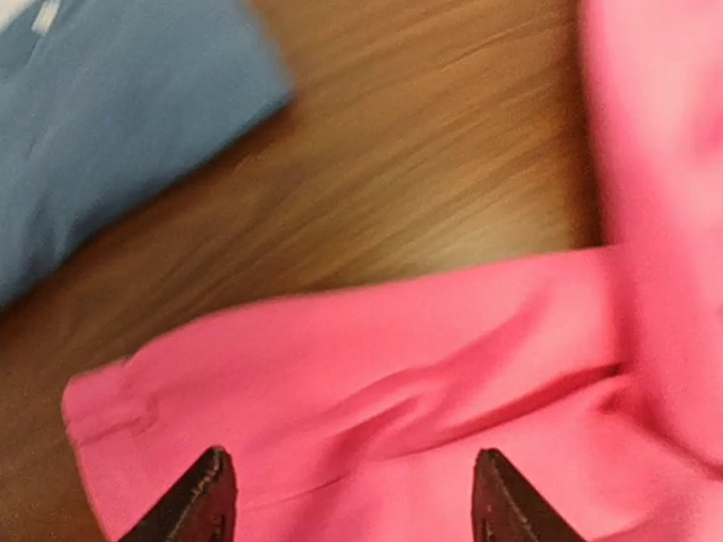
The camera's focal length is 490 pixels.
> When the gripper slides sideways to push the small pale tag at (48, 10), which side of the gripper leads, right or left, from the camera's view?
Left.
> Which way should the gripper drift, right or left, to steer clear of the small pale tag at (48, 10)?
Right.
